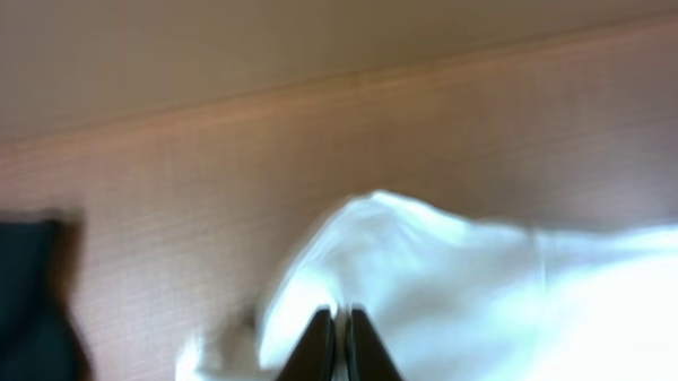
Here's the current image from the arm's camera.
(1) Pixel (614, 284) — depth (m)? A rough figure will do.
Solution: 0.24 m.
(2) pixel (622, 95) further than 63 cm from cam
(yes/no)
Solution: No.
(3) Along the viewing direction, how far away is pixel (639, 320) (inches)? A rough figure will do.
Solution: 9 in.
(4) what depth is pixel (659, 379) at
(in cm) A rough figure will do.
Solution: 24 cm.
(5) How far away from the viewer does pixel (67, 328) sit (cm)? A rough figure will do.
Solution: 25 cm.
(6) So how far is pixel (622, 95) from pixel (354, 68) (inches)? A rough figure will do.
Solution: 9 in.
